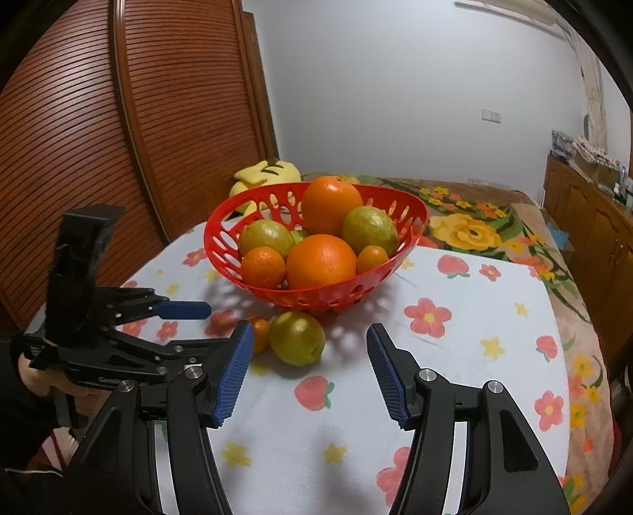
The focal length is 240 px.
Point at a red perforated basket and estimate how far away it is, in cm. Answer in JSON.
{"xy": [282, 199], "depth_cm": 34.9}
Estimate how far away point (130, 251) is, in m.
0.698
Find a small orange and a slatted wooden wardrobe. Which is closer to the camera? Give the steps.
Small orange: pixel (328, 199), depth ≈ 27.8 cm
Slatted wooden wardrobe: pixel (130, 106), depth ≈ 51.2 cm
Comparison: 27.8 < 51.2
Answer: small orange
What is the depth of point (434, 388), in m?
0.066
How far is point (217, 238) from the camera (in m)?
0.268
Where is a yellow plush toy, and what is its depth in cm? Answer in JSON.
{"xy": [267, 172], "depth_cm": 109.2}
